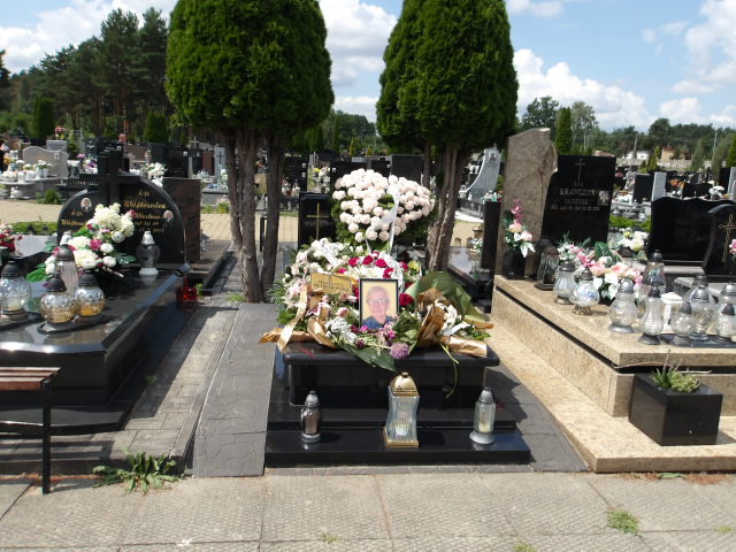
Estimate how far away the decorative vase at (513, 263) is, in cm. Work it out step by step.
Edge pixels: (513, 248), (513, 279)
Real size: about 27.3 cm
Apparent size = 279 - 248 = 31 px
Focal length: about 570 px
Distance = focal length * real size / apparent size = 570 * 27.3 / 31 = 502.0 cm
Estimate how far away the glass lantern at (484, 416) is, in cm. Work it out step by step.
Edge pixels: (485, 387), (481, 445)
Real size: about 28.9 cm
Apparent size = sqrt((485 - 481)^2 + (445 - 387)^2) = 58 px
Distance = focal length * real size / apparent size = 570 * 28.9 / 58 = 284.0 cm
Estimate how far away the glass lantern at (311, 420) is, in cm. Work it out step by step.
Edge pixels: (310, 390), (310, 443)
Real size: about 25.4 cm
Apparent size = 443 - 390 = 53 px
Distance = focal length * real size / apparent size = 570 * 25.4 / 53 = 273.2 cm
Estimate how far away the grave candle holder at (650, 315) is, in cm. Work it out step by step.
Edge pixels: (656, 285), (650, 344)
Real size: about 34.4 cm
Apparent size = sqrt((656 - 650)^2 + (344 - 285)^2) = 59 px
Distance = focal length * real size / apparent size = 570 * 34.4 / 59 = 332.3 cm
